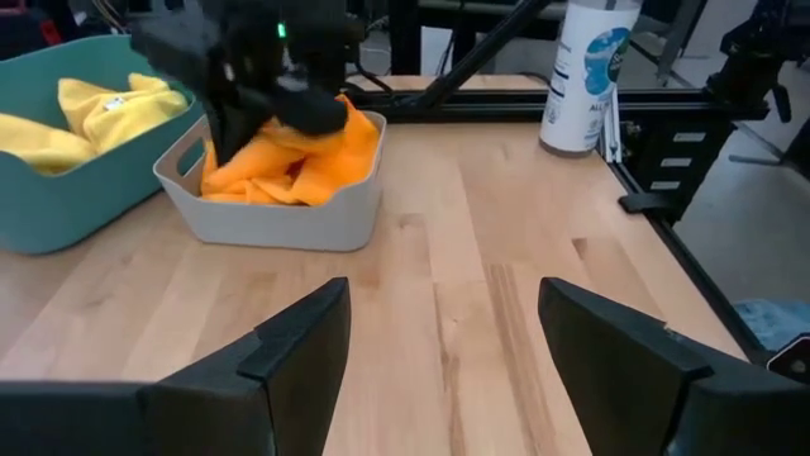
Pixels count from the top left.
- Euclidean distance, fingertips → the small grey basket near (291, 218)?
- Something like 28.1 centimeters.
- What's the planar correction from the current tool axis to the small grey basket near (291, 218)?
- It's 11.5 centimeters to the left and 5.8 centimeters down in the gripper's frame.
